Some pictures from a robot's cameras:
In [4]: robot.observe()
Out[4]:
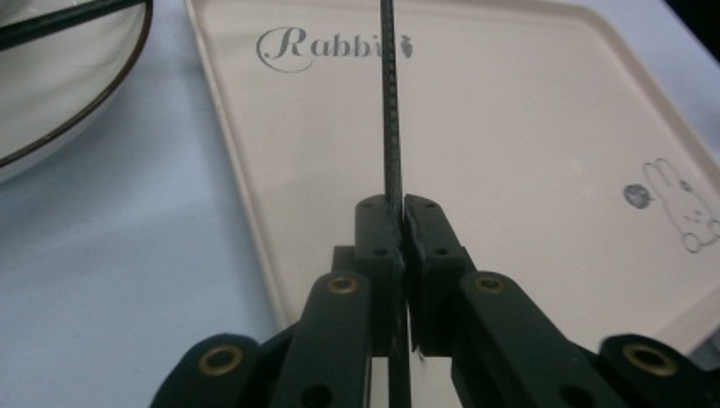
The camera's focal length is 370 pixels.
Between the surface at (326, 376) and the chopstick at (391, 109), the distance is 9.8 centimeters.
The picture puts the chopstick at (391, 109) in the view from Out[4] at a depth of 13.0 centimeters.
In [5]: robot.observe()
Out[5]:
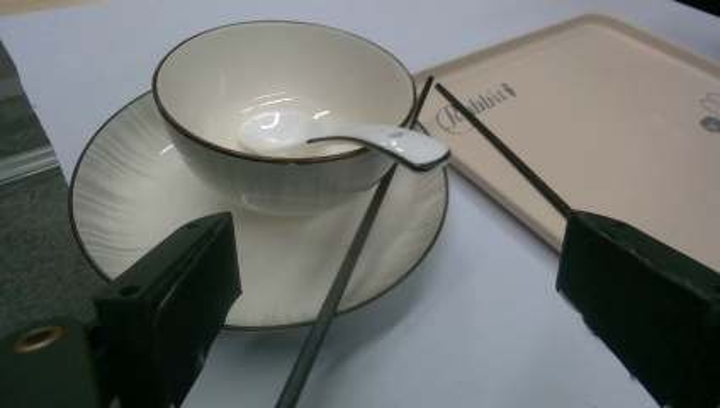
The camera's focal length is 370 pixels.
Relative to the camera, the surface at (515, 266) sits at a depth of 20.7 centimeters.
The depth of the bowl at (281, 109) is 21.0 centimeters.
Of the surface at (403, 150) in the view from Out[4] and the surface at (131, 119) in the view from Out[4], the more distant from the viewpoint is the surface at (403, 150) in the view from Out[4].
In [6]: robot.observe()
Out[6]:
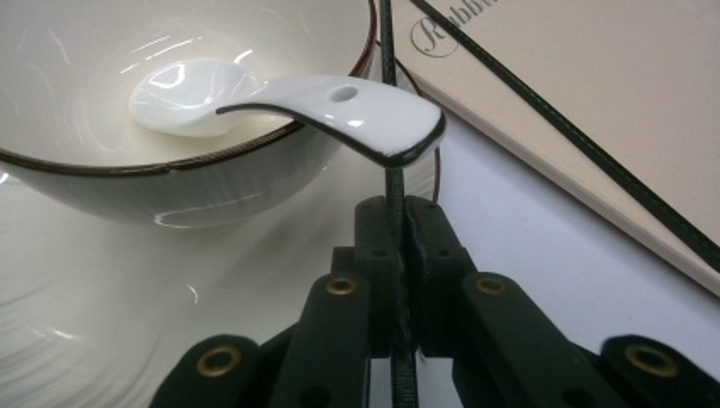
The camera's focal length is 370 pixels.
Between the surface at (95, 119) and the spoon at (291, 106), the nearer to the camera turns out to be the spoon at (291, 106).
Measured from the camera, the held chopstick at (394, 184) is 11.5 centimeters away.
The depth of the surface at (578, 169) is 17.9 centimeters.
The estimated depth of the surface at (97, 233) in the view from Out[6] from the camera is 13.6 centimeters.
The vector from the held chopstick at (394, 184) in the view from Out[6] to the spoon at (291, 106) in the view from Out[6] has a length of 4.8 centimeters.
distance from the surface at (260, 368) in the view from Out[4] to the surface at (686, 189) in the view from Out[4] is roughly 36.2 centimeters
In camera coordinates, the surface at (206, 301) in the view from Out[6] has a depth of 12.8 centimeters.
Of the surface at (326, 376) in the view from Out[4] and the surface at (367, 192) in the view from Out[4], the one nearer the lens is the surface at (326, 376) in the view from Out[4].
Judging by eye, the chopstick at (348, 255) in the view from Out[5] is 18.6 centimeters from the camera.
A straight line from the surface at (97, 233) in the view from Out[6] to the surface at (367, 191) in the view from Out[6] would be 10.4 centimeters long.
